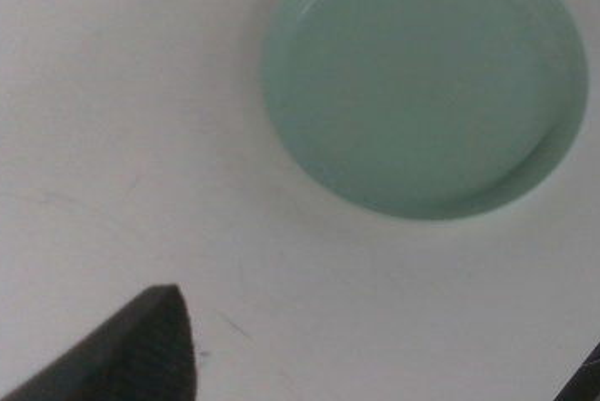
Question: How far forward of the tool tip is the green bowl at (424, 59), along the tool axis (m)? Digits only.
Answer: 0.333

